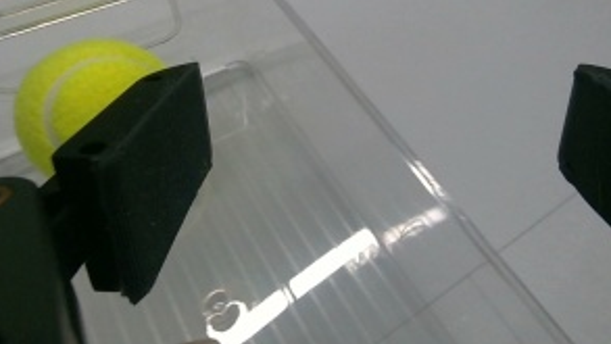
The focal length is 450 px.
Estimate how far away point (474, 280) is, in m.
0.205
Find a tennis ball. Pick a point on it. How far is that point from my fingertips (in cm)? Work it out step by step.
Where the fingertips would meet: pixel (376, 109), depth ≈ 10.8 cm
Tennis ball: pixel (84, 74), depth ≈ 18.0 cm
Forward = object depth - fingertip depth = 18.0 - 10.8 = 7.2 cm
Right of the fingertips ≈ -11.4 cm
Down from the fingertips ≈ -1.8 cm
Total distance = √(forward² + right² + down²) = √(7.2² + (-11.4)² + (-1.8)²) = 13.6 cm
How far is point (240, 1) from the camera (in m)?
0.256
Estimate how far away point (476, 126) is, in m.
0.260
